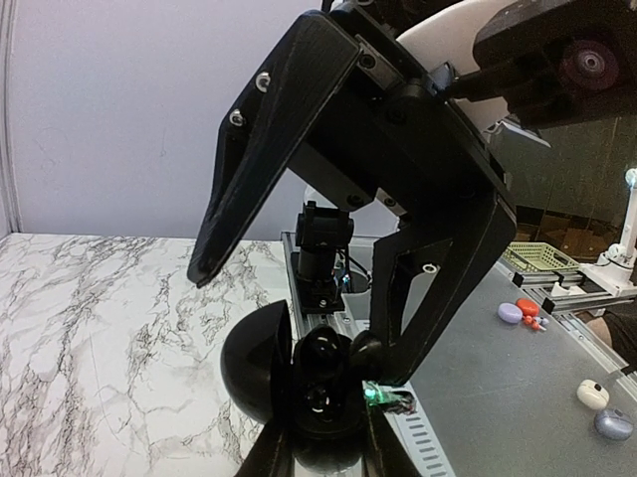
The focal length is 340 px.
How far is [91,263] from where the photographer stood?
1.734ft

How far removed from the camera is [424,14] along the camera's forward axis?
13.0 cm

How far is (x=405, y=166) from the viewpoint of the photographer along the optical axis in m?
0.133

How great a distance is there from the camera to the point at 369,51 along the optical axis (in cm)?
10.2

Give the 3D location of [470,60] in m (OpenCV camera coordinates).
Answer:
(0.052, -0.066, 0.099)

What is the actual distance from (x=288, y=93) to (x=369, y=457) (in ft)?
0.305

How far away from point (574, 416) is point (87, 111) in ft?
3.417

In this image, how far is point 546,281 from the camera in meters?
0.695

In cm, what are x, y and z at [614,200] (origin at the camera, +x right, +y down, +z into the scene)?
(357.1, -55.7, 305.5)

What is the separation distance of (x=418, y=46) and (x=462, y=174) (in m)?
0.050

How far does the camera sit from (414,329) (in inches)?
4.22

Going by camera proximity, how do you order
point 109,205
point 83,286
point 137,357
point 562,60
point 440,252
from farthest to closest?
point 109,205, point 83,286, point 137,357, point 440,252, point 562,60

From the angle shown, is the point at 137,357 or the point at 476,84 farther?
the point at 137,357

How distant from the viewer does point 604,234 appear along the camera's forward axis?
3.240 metres

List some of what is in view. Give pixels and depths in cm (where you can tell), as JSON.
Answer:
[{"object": "white pod", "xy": [593, 394], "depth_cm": 33.2}, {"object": "grey pod", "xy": [614, 424]}, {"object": "purple pod", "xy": [509, 313], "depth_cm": 52.5}]

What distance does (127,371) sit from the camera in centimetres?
33.1

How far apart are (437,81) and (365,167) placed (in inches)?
1.89

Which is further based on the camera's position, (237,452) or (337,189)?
(237,452)
